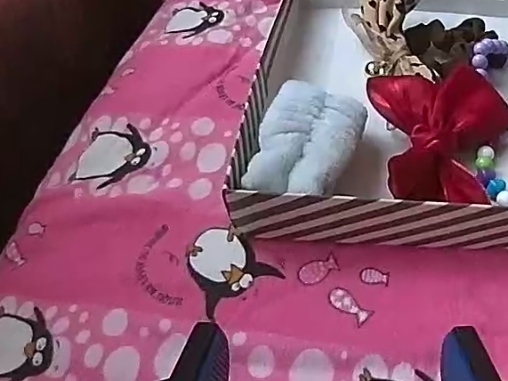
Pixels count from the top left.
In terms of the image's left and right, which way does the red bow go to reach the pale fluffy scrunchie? left
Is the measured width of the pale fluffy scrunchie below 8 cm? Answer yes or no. yes
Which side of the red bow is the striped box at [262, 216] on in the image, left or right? left
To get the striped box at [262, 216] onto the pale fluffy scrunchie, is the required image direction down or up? up
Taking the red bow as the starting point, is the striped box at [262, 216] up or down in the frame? down
